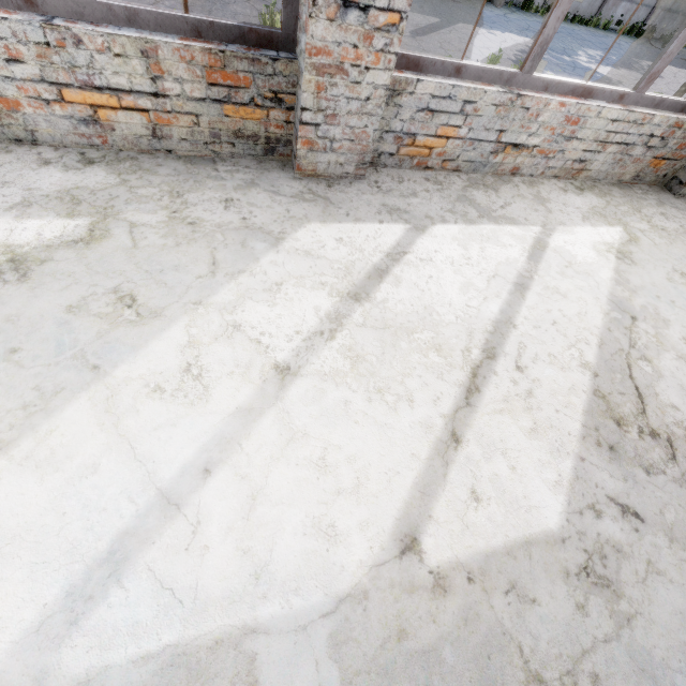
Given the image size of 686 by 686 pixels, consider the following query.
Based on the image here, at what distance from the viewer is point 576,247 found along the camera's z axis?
304cm

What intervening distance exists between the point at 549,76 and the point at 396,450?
336 centimetres

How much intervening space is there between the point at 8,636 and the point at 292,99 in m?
3.12

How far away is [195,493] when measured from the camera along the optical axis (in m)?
1.44

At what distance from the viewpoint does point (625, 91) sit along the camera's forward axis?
3129 millimetres

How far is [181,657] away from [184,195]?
2.50 metres

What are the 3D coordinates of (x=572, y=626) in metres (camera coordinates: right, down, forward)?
(0.97, 1.20, 1.45)

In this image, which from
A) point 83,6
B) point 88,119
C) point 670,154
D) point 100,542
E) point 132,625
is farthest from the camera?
point 670,154

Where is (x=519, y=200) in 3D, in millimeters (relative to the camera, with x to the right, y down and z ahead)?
(1682, -1355, 3271)

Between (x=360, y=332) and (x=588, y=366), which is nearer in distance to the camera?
(x=360, y=332)

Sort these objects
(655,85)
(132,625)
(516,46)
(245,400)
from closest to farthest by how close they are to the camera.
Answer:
(132,625) < (245,400) < (516,46) < (655,85)

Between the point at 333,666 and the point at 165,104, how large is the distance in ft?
10.6

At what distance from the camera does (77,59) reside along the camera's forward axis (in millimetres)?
2049

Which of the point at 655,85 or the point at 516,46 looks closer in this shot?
the point at 516,46

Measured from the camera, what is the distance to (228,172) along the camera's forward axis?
2.63 metres

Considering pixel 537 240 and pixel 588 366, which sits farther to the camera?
pixel 537 240

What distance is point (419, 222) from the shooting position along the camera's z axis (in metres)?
2.77

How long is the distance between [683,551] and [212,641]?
7.30ft

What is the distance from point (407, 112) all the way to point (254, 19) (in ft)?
25.3

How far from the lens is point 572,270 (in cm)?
283

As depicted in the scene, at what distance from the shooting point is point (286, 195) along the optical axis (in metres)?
2.62

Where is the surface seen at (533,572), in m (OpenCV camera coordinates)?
(0.85, 1.03, 1.53)

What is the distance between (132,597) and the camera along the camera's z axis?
122cm
